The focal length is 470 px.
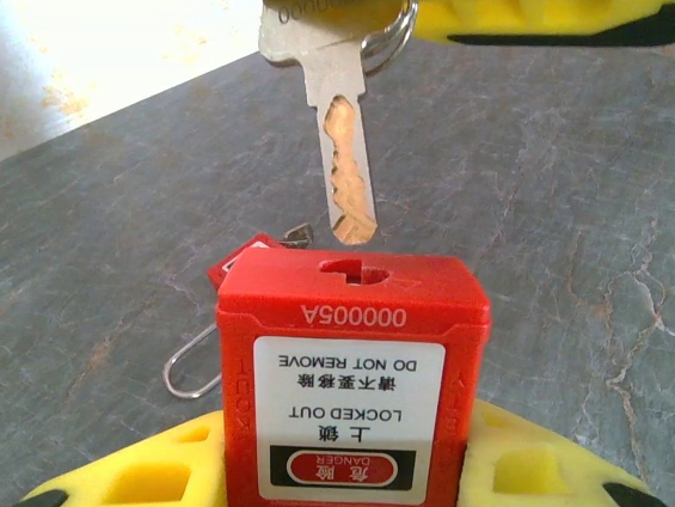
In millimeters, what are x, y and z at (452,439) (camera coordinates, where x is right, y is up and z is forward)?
(18, -29, 72)

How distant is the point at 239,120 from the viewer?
0.48m

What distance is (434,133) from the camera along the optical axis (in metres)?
0.41

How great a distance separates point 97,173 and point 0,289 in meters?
0.15

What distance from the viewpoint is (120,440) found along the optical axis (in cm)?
23.3

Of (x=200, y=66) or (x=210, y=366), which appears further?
(x=200, y=66)

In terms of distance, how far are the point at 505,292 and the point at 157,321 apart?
21.0 cm

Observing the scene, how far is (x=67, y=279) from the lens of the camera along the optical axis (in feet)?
1.09

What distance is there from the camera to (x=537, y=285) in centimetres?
26.9

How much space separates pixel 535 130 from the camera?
1.286 ft

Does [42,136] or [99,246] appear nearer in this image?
[99,246]

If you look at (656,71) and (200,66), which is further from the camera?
(200,66)

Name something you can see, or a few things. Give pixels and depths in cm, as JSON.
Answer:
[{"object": "silver key", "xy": [341, 150], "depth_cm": 7.5}, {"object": "red padlock", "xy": [354, 389], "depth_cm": 6.9}]

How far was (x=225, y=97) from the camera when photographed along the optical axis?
534mm

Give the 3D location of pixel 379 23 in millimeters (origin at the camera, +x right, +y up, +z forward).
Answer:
(7, 37, 75)

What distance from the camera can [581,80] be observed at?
0.45 metres

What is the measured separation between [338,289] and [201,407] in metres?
0.20

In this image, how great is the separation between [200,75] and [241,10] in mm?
101
